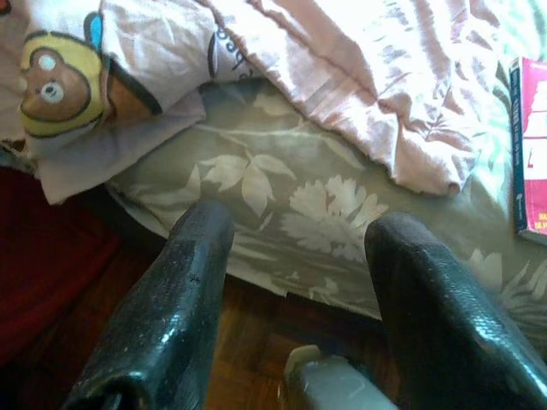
closer one (pixel column 523, row 37, pixel column 337, row 29):
Pixel column 337, row 29
real distance pixel column 339, row 229 to pixel column 505, row 190:
14.9 cm
lens-to-pixel column 158, row 290 distance:
6.0 cm
pixel column 339, row 229 z-depth:
32.2 cm
